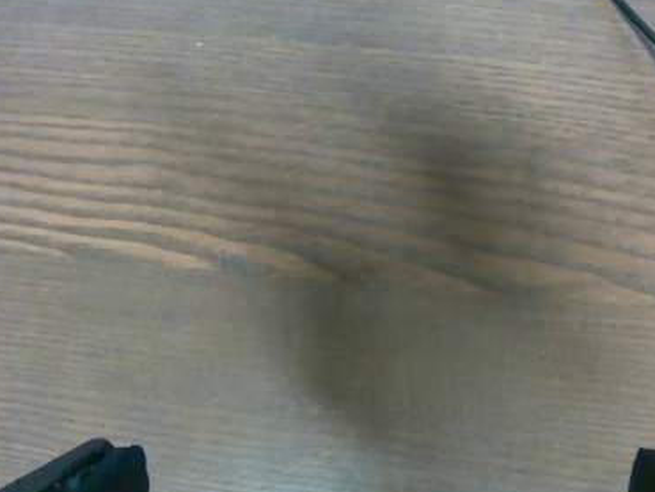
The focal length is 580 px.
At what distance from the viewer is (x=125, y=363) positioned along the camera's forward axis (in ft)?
0.93

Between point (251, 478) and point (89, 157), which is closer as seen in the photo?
point (251, 478)

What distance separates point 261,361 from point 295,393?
0.02m

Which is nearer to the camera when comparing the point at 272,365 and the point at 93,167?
the point at 272,365

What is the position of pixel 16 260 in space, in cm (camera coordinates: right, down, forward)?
(-15.7, 0.8, 31.1)

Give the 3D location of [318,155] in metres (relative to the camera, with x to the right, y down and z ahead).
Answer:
(-0.004, -0.048, 0.315)

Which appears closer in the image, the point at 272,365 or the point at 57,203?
the point at 272,365

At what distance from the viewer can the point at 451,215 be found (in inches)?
11.57

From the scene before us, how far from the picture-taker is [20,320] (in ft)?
0.98

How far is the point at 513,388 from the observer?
0.26 m

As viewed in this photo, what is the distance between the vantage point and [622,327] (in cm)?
26.3

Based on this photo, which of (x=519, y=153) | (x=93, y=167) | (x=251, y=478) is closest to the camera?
(x=251, y=478)

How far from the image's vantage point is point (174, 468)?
264 millimetres

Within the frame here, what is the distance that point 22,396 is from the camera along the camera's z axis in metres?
0.28

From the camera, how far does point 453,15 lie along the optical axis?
34.0 cm

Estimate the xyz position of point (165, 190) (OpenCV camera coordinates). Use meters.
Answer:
(-0.084, -0.029, 0.317)

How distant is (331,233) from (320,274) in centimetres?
2.2

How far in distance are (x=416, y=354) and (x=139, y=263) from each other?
146mm

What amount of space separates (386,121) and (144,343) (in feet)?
0.56

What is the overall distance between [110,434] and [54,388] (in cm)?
3.7

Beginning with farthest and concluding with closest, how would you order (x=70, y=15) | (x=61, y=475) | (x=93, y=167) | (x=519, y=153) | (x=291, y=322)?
1. (x=70, y=15)
2. (x=93, y=167)
3. (x=519, y=153)
4. (x=291, y=322)
5. (x=61, y=475)

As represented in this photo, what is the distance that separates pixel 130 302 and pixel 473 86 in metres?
0.21

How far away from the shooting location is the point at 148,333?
0.29 meters
